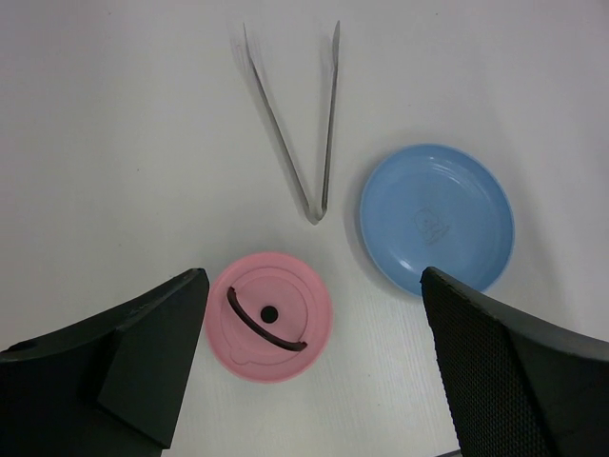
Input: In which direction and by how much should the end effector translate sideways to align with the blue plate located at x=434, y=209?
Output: right 6 inches
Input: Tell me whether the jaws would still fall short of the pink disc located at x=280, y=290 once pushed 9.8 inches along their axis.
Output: no
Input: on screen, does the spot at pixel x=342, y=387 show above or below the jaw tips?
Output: below
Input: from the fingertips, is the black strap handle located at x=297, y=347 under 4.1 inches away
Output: no
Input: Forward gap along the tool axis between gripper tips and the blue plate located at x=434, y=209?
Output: approx. 10 inches
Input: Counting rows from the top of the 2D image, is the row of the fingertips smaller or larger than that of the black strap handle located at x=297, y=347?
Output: smaller
